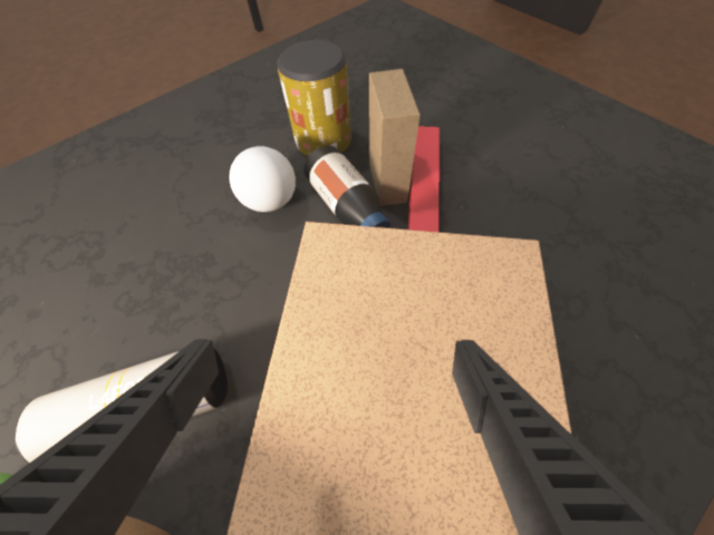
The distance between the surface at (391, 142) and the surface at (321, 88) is 10.4 centimetres.
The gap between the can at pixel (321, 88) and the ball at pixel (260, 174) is 4.5 centimetres.
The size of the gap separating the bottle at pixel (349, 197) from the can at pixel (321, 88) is 2.4 centimetres.
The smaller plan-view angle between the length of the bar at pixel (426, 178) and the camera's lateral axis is 83 degrees.
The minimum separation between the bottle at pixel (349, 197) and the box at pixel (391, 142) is 0.7 centimetres.
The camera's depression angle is 60 degrees.
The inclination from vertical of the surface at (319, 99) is 0 degrees.
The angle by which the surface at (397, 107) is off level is 0 degrees.
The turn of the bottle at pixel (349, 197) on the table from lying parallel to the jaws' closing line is 57 degrees.
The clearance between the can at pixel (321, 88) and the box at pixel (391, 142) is 3.9 centimetres.
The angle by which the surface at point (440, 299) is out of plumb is 90 degrees.
